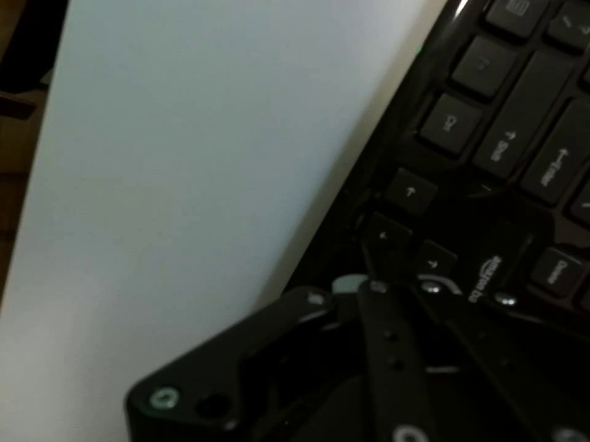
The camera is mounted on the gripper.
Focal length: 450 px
how wide is the arrow key at (410, 191), more than 4 centimeters?
no
If you measured the Shift at (523, 116) with a tape, what would you get along its longest side, in cm? No need to be exact. Use a full sentence.
The true length of the Shift at (523, 116), not its pixel size, is 5 centimeters.
Quick one: is the Shift at (523, 116) under 2.7 centimeters wide?
yes
